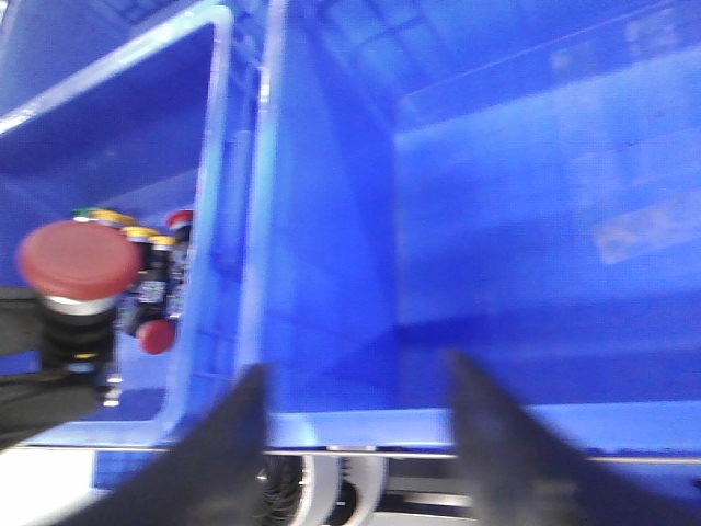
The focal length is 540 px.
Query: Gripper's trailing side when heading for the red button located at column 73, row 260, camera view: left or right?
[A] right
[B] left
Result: A
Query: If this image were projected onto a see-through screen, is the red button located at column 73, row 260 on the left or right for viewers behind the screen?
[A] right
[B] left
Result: A
